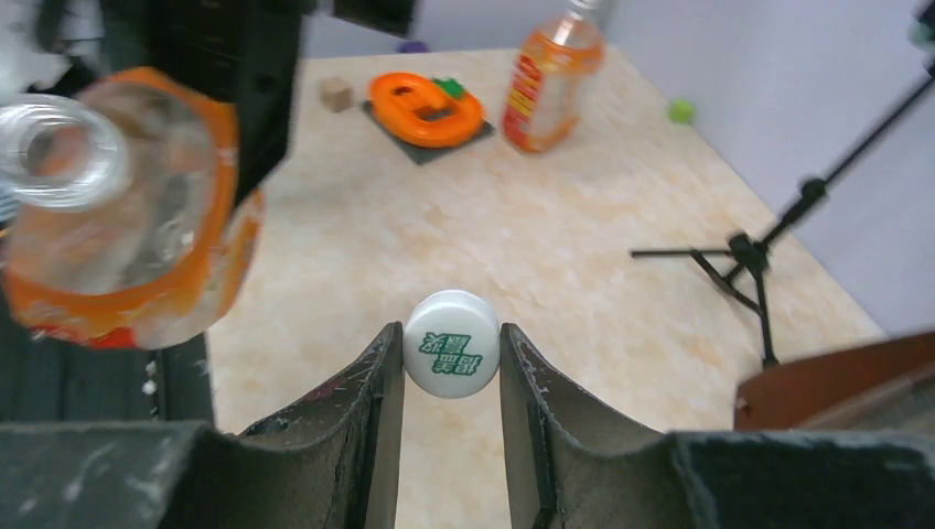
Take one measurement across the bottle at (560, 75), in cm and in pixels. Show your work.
Actual size ≈ 8.4 cm
Edge pixels: (518, 58), (585, 85)
Size in pixels = √((585 - 518)² + (85 - 58)²) = 72 px
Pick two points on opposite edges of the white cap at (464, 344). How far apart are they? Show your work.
Actual size ≈ 2.7 cm
Edge pixels: (404, 344), (498, 344)
Size in pixels = 498 - 404 = 94 px
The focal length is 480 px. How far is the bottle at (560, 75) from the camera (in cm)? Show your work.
Depth = focal length · actual size / size in pixels = 480 · 8.4 / 72 = 56.0 cm
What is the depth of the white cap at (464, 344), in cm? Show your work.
Depth = focal length · actual size / size in pixels = 480 · 2.7 / 94 = 13.8 cm
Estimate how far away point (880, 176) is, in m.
0.530
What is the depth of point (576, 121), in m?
0.638
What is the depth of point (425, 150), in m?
0.590
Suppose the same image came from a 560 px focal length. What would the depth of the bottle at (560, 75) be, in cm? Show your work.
Depth = focal length · actual size / size in pixels = 560 · 8.4 / 72 = 65.3 cm
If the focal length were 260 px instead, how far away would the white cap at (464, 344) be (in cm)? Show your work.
Depth = focal length · actual size / size in pixels = 260 · 2.7 / 94 = 7.5 cm
